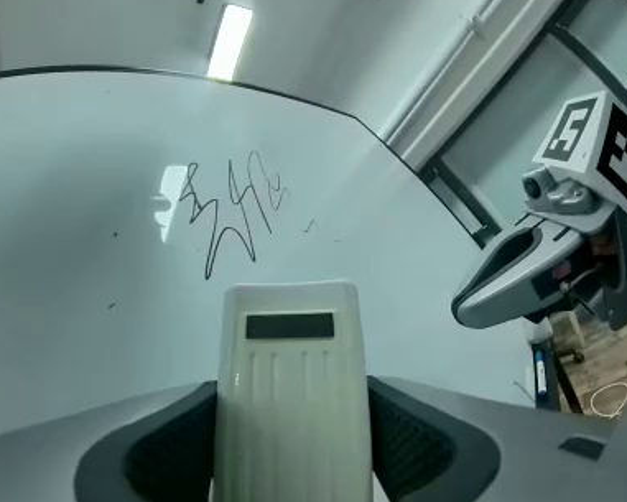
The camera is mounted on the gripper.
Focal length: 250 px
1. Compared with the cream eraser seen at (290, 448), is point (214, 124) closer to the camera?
No.
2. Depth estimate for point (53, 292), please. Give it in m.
0.099 m.
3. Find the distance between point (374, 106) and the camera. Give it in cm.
178.3 cm.
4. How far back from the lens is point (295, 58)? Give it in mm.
1786 mm.
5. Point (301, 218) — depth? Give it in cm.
28.4 cm.
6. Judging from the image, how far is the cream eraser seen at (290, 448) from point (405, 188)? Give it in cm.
62.7 cm.
